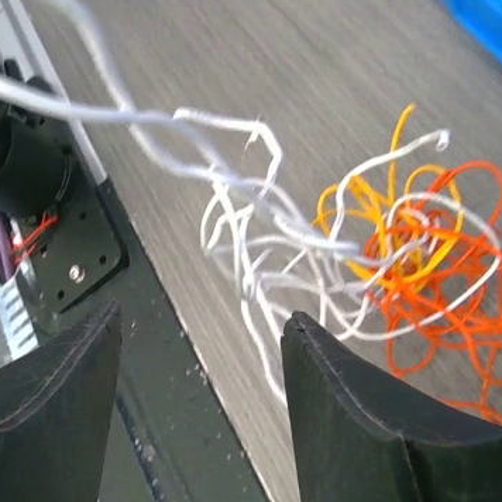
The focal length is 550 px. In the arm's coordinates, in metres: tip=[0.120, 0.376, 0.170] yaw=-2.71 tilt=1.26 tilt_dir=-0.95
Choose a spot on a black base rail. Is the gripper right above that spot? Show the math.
Black base rail: at (181, 481)
Spot straight below the gripper: (353, 378)
Gap right in the picture ≈ -0.101 m
Gap up in the picture ≈ -0.052 m
Picture right, in the arm's axes = (cos(yaw), sin(yaw)) = (cos(-2.71), sin(-2.71)) = (-0.908, -0.418)
Picture up, in the arm's axes = (-sin(yaw), cos(yaw)) = (0.418, -0.908)
Move = gap right × picture right + gap up × picture up = -0.101 × (-0.908, -0.418) + (-0.052) × (0.418, -0.908) = (0.070, 0.089) m
Goal = tip + move = (0.120, 0.376) + (0.070, 0.089) = (0.190, 0.465) m
Distance to move = √(0.070² + 0.089²) = 0.113 m
Lined up (within 0.02 m)? 0.113 ≥ 0.02, so no
